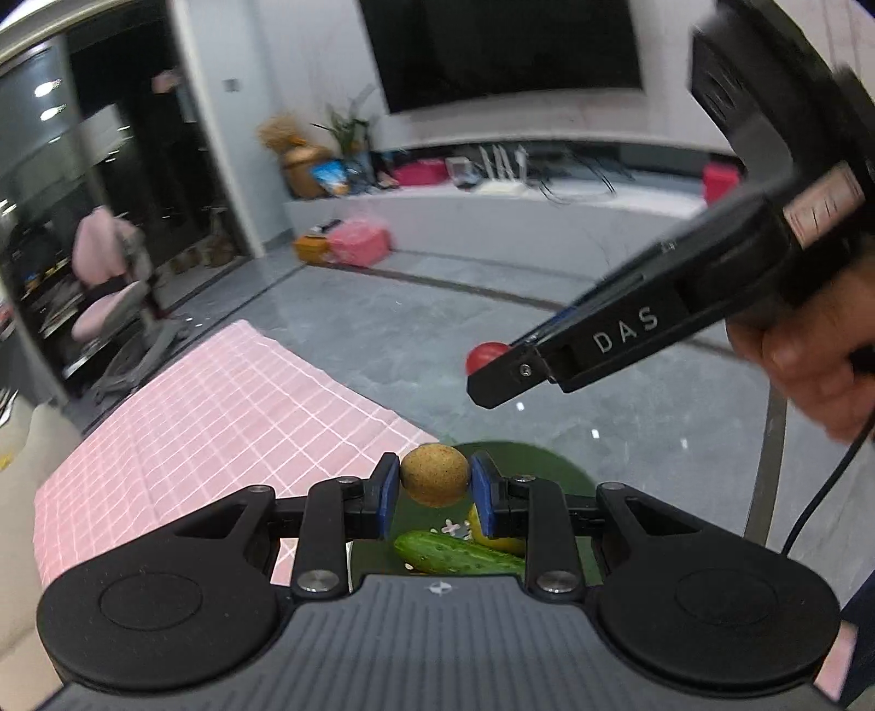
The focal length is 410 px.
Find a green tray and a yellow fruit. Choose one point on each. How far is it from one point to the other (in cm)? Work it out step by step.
Green tray: pixel (514, 458), depth ≈ 32.3 cm
Yellow fruit: pixel (436, 475), depth ≈ 13.3 cm
Gap across the image ≈ 7.3 cm
Depth gap = 32.3 - 13.3 = 19.0 cm
Straight-line distance = √(gap across the image² + depth gap²) = √(7.3² + 19.0²) = 20.4 cm
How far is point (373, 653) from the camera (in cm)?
4.3
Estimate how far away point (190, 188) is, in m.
3.00
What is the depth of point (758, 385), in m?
0.84
